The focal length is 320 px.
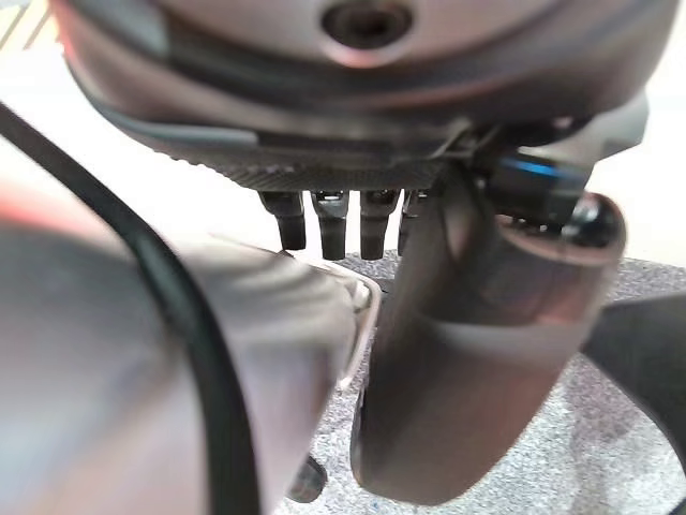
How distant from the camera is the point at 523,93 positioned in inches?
1.93

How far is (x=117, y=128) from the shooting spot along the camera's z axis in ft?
0.18

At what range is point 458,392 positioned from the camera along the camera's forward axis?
0.09 m

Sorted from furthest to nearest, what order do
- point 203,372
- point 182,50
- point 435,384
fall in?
point 435,384
point 203,372
point 182,50

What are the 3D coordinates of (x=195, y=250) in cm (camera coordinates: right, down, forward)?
(-4.6, -0.6, 8.9)

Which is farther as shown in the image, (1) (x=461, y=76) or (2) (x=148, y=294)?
(2) (x=148, y=294)

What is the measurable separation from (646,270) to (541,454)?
0.33 metres

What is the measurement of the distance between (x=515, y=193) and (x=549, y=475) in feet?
2.06

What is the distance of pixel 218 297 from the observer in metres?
0.08

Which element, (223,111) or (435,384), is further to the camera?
(435,384)

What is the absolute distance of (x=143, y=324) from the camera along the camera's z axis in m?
0.07

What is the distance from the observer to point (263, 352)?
0.09 meters

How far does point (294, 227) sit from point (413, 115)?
11.6 centimetres

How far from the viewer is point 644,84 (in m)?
0.05

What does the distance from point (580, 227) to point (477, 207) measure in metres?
0.02

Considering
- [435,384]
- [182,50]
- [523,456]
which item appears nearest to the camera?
[182,50]

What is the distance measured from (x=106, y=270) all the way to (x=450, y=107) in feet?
0.23

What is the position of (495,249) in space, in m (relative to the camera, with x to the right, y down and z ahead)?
(0.027, -0.005, 0.067)

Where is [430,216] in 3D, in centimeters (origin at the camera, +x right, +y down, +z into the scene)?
(1.6, -1.3, 7.6)

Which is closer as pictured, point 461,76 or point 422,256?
point 461,76

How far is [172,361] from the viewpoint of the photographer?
0.06 m

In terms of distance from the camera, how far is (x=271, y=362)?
0.09 meters
